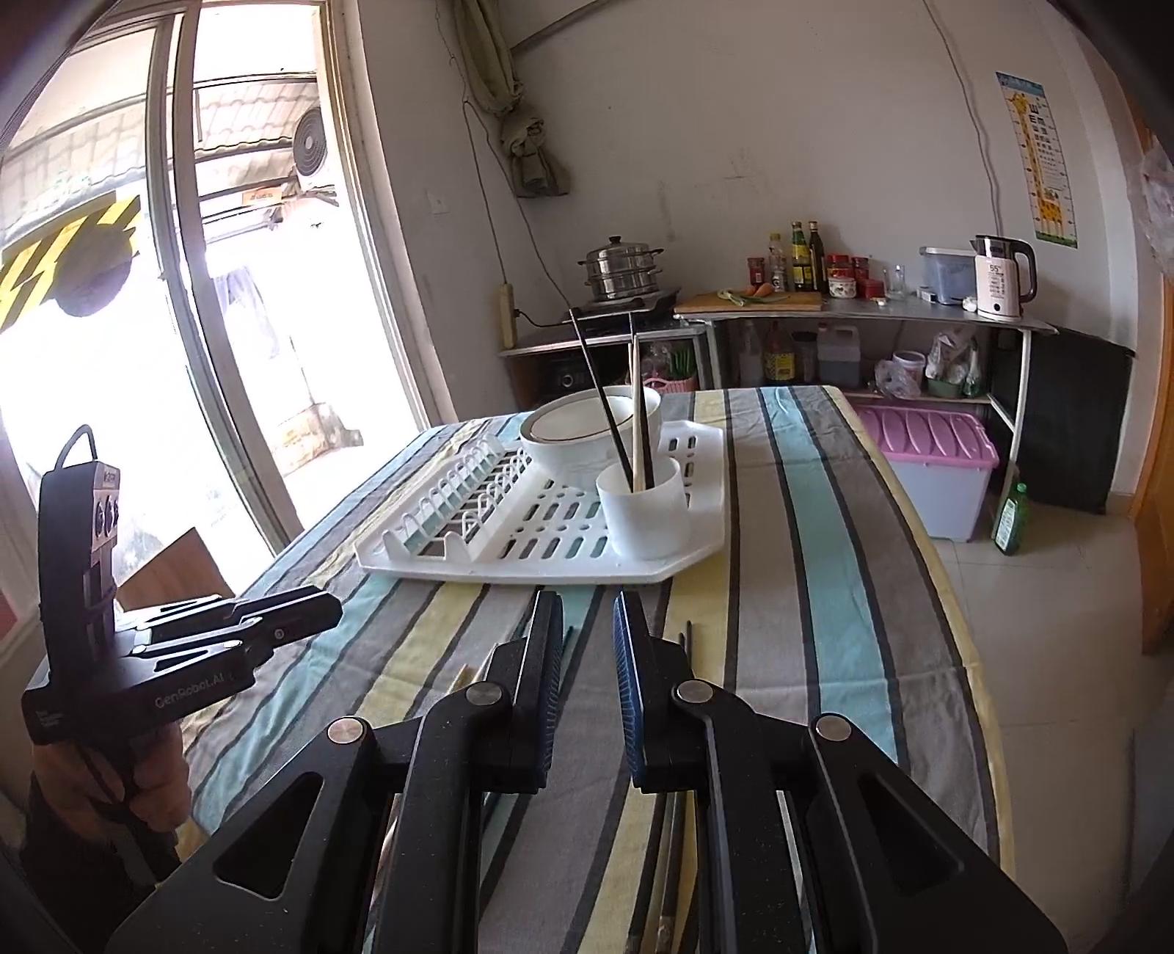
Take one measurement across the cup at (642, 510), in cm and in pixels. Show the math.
True span ≈ 6.4 cm
Edges: (606, 520), (687, 499)
Span in pixels = √((687 - 606)² + (520 - 499)²) = 84 px
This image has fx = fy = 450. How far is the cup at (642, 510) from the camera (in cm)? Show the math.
Depth = focal length × true span / span in pixels = 450 × 6.4 / 84 = 34.3 cm
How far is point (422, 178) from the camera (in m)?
1.129
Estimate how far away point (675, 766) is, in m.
0.065
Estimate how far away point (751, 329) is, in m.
1.416
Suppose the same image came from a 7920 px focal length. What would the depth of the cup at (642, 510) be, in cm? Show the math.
Depth = focal length × true span / span in pixels = 7920 × 6.4 / 84 = 603.4 cm
